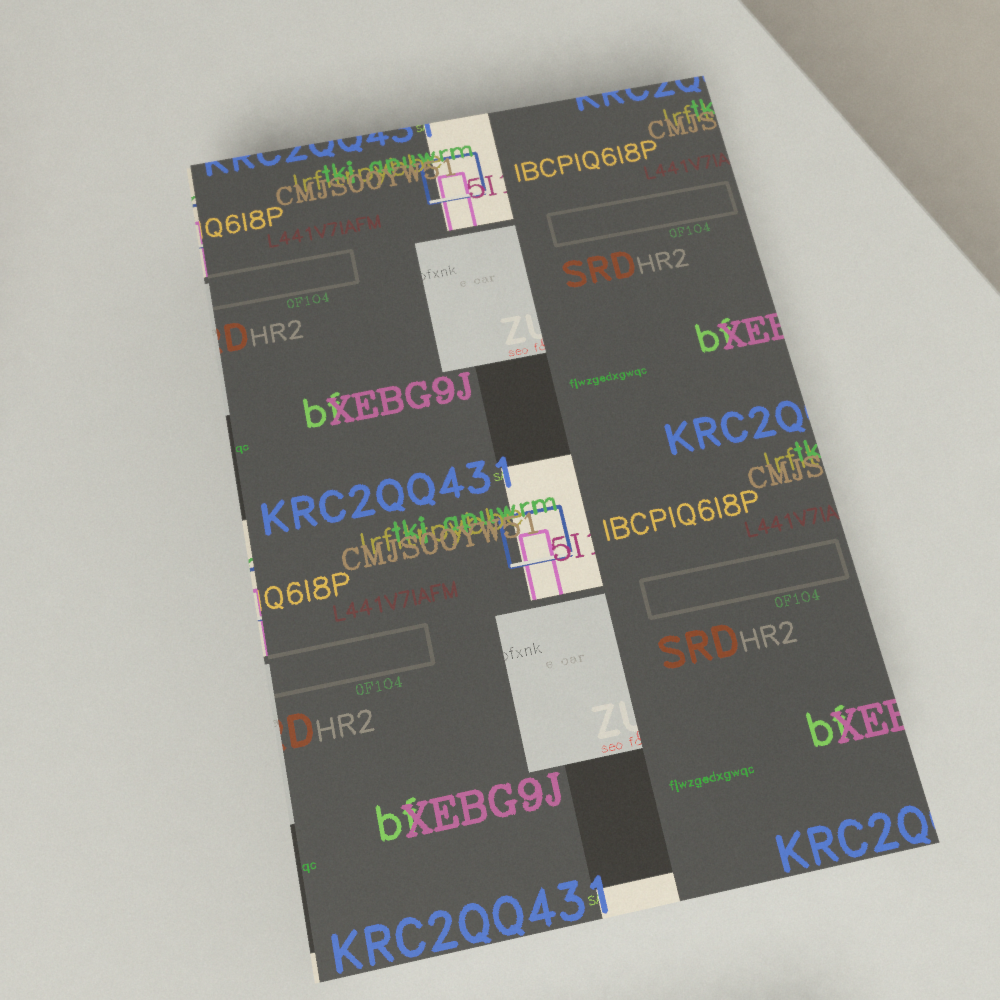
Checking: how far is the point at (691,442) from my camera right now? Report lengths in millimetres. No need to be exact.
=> The camera's distance to the point at (691,442) comes out to 261 millimetres.
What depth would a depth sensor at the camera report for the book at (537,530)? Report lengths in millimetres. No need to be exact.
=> Looking through the camera, the book at (537,530) is about 255 millimetres away.
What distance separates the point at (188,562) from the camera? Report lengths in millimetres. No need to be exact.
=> The distance from the camera to the point at (188,562) is 287 millimetres.
